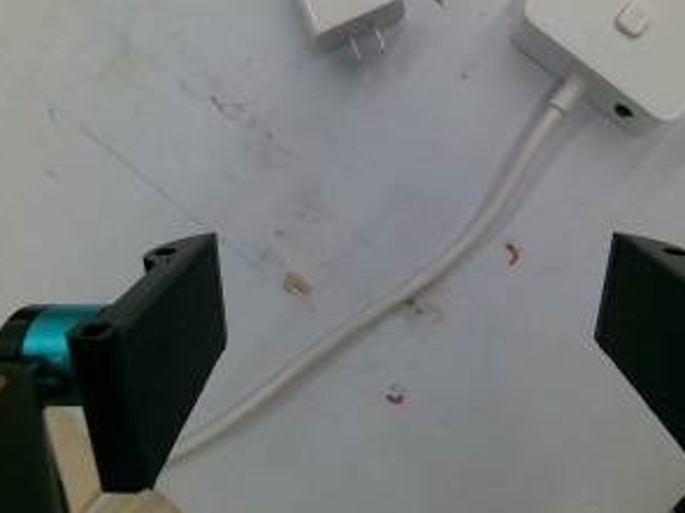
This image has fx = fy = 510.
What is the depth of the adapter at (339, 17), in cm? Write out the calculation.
True span ≈ 4.7 cm
Edge pixels: (305, 17), (400, 17)
Apparent span = 400 - 305 = 95 px
Depth = focal length · true span / apparent span = 510 · 4.7 / 95 = 25.2 cm
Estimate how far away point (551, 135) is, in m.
0.252
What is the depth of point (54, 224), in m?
0.277
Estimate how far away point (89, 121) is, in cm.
27.4
